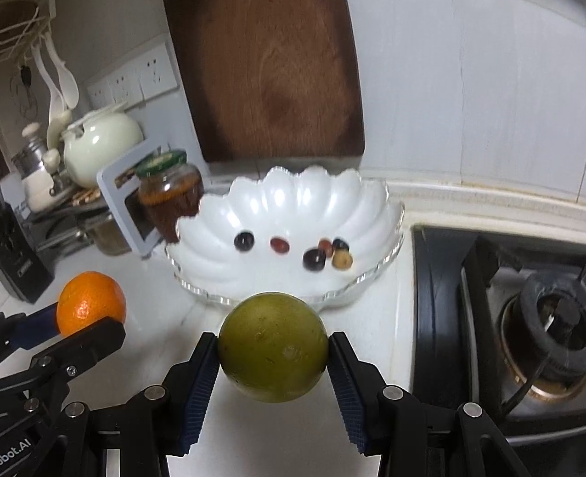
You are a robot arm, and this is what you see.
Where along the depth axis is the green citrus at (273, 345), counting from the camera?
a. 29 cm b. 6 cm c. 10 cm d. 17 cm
c
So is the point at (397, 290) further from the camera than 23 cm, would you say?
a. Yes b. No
a
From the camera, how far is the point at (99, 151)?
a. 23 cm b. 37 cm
b
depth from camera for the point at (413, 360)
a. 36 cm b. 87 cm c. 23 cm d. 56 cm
c
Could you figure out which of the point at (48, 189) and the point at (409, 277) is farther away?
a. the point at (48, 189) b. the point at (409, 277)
a
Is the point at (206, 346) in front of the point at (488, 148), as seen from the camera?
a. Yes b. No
a
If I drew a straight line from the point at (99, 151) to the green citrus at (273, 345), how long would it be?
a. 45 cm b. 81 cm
a
